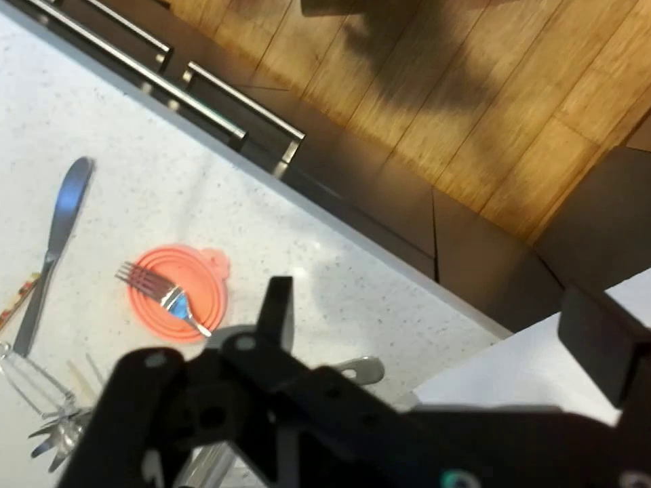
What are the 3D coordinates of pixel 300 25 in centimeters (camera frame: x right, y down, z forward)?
(-6.2, -55.4, 126.5)

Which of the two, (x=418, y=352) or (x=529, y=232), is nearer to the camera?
(x=418, y=352)

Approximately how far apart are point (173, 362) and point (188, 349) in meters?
0.377

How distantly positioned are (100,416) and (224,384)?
0.027m

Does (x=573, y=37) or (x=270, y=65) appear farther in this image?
(x=270, y=65)

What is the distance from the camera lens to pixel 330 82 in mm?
1282

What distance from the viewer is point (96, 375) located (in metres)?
0.503

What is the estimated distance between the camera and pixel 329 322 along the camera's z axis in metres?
0.435

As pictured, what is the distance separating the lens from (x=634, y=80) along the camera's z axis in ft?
3.748

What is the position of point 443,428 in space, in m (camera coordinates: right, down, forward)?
(0.022, 0.034, 0.090)

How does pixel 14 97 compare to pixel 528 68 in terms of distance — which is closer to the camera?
pixel 14 97

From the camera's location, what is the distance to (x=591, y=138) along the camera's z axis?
46.87 inches

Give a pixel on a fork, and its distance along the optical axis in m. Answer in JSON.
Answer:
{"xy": [151, 284], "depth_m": 0.447}

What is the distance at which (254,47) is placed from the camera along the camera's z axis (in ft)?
4.256

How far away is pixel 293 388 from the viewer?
9.3 cm

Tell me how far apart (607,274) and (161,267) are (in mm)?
693

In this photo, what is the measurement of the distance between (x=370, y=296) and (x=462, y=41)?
98.8 cm

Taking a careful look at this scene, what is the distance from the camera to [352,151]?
3.311 feet
